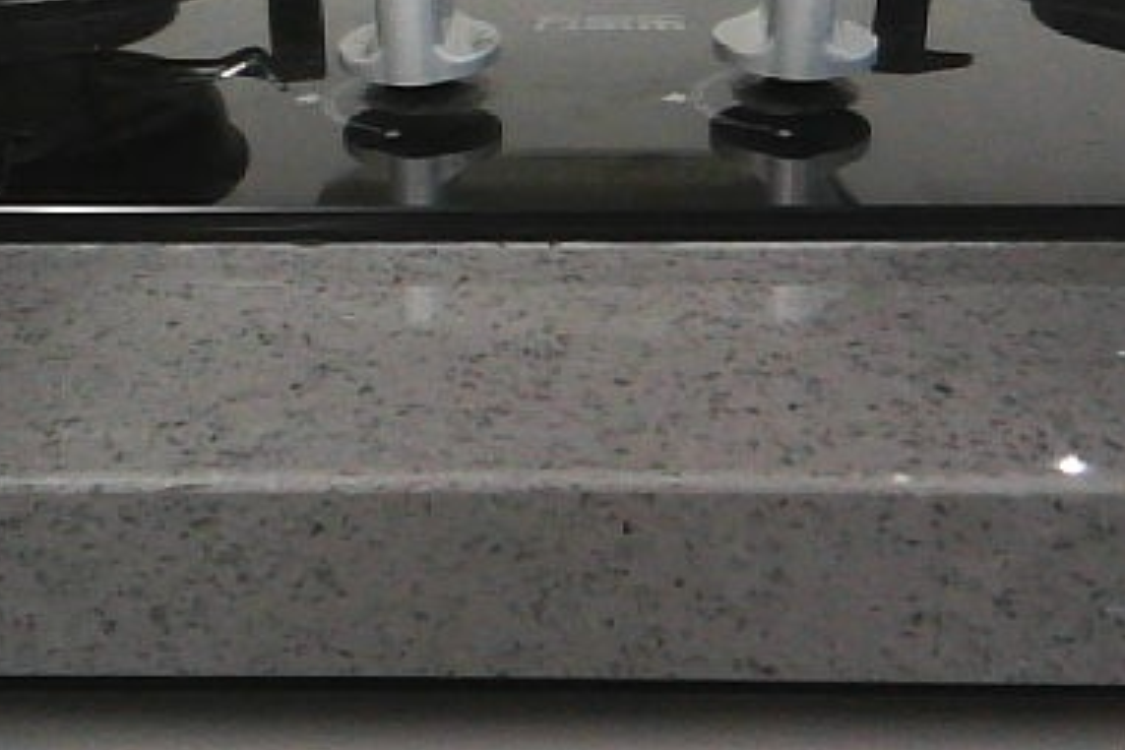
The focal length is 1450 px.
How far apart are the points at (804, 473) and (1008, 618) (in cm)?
4.4
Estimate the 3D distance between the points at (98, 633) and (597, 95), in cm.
62.4
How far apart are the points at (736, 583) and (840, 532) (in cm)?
1.9
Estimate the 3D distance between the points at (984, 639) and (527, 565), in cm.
7.7
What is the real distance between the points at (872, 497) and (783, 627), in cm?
2.8
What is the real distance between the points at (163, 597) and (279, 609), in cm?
1.9
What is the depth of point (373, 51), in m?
0.35
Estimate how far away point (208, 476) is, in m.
0.23
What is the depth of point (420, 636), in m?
0.24
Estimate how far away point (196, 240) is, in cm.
31.1
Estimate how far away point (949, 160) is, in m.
0.47
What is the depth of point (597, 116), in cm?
84.6
